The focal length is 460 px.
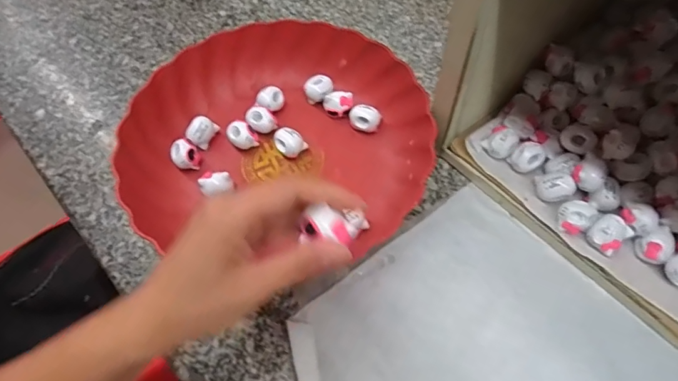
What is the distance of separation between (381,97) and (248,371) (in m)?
0.249

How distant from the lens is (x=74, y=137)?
0.426 m

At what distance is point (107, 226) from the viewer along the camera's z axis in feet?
1.231

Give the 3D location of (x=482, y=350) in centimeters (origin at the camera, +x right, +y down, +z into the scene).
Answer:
(9.6, 10.7, 30.7)

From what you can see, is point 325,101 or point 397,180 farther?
point 325,101

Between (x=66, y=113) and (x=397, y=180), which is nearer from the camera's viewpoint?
(x=397, y=180)

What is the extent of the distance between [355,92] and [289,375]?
0.250 m

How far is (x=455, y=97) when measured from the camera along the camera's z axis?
0.326m

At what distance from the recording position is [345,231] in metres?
0.241

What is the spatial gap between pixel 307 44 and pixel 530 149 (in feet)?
0.718

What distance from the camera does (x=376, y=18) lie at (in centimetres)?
49.4

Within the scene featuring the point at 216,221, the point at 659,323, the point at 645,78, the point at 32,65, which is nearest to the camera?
the point at 216,221

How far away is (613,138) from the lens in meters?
0.329

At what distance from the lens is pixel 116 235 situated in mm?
370

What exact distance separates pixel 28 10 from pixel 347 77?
0.394m

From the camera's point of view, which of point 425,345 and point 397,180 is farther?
point 397,180

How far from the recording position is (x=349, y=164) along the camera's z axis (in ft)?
1.299

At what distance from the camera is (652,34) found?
352 millimetres

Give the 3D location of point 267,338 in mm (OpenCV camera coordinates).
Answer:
(-50, 104, 322)

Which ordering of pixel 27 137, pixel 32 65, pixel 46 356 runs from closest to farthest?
pixel 46 356 < pixel 27 137 < pixel 32 65

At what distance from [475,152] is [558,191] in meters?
0.069

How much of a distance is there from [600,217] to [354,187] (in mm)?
182

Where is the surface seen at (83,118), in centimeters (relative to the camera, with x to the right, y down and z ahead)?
(-24.5, -6.9, 44.0)
